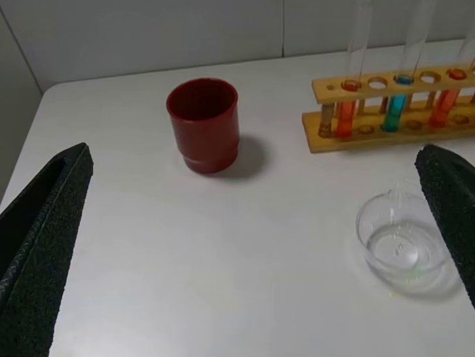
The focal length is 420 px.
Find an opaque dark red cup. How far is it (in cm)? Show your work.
Location: (202, 99)
Edge pixels: (195, 79), (221, 169)
Apparent size = √((221 − 195)² + (169 − 79)²) = 94 px
Real size ≈ 11.1 cm
Depth = focal length × real size ÷ apparent size = 420 × 11.1 ÷ 94 = 49.6 cm
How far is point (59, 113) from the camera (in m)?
0.620
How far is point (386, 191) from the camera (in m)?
0.469
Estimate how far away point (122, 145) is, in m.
0.560
